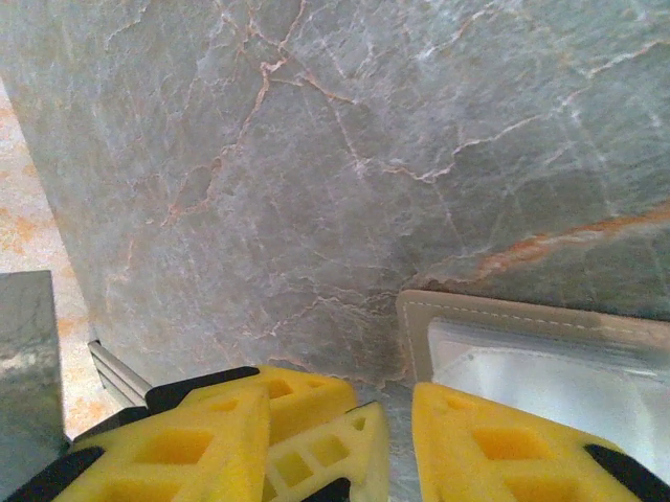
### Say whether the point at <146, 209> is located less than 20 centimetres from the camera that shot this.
nope

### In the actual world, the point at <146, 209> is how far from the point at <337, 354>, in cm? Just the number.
17.5

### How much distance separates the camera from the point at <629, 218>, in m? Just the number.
0.087

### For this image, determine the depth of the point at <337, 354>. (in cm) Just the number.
17.5

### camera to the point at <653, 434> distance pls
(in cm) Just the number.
8.9

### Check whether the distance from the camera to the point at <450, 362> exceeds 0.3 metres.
nope

